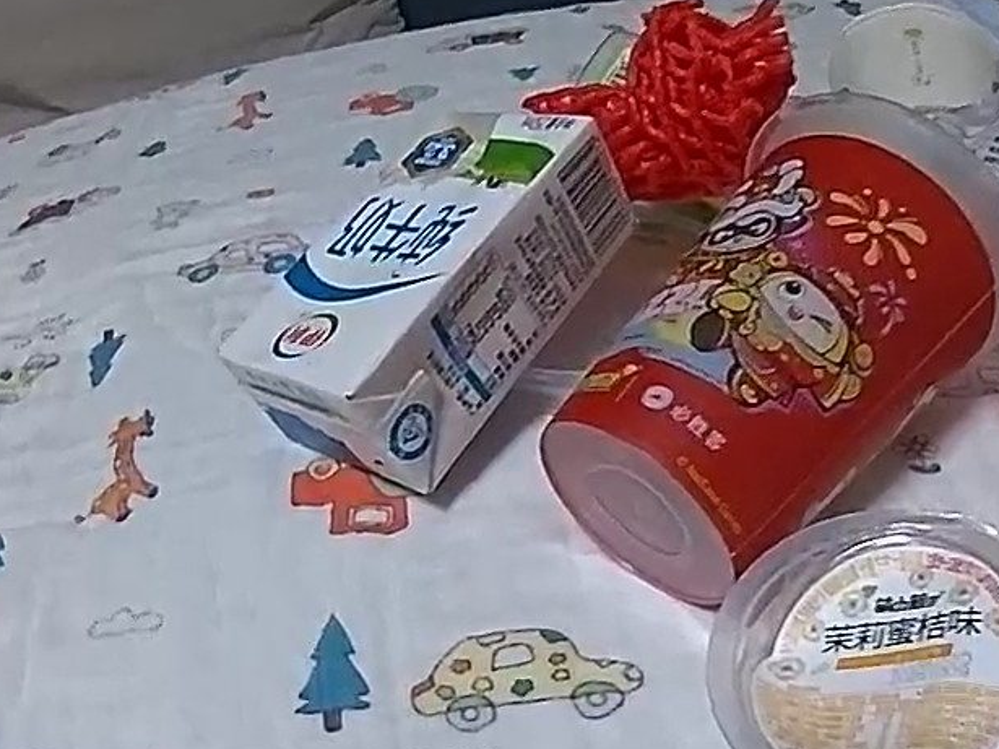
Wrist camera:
Suppose two copies of the red paper cup slid sideways at the same speed in opposite directions. Which way, right or left, is the one that exits the photo first going? -> right
Which way should the camera turn, left or right, for the red paper cup to still be visible after whatever is at the centre of the current view has left the frame? -> right
